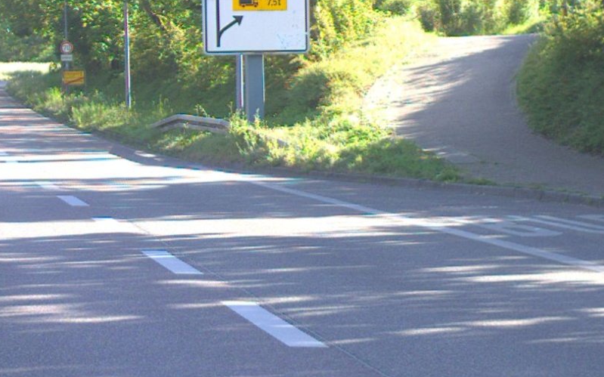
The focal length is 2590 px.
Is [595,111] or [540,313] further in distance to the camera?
[595,111]

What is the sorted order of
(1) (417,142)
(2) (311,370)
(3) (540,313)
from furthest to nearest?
(1) (417,142), (3) (540,313), (2) (311,370)

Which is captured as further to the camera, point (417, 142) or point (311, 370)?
point (417, 142)

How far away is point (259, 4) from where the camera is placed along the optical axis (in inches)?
2290

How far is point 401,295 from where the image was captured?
62.1 ft

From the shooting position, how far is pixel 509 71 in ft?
178

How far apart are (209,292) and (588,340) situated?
4023mm

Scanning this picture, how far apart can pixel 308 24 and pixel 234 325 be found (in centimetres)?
4223

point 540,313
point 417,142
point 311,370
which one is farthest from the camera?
point 417,142

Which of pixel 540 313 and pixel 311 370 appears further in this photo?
pixel 540 313

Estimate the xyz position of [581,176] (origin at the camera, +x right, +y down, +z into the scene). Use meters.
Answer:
(4.06, -0.18, 37.88)

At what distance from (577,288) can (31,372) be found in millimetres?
6981

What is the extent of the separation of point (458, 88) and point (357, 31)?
41.4ft

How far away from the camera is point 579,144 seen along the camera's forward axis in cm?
4361

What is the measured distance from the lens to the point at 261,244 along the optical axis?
24497mm

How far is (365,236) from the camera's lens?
83.9ft

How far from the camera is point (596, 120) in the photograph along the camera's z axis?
148 feet

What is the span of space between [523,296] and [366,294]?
3.72ft

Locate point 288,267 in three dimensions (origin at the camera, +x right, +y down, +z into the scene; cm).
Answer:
(-11, 65, 2144)

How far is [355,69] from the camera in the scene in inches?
2100

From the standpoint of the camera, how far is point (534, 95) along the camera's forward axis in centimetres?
5076

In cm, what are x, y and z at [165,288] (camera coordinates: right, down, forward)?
(-101, 73, 1918)

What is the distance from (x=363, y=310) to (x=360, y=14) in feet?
164
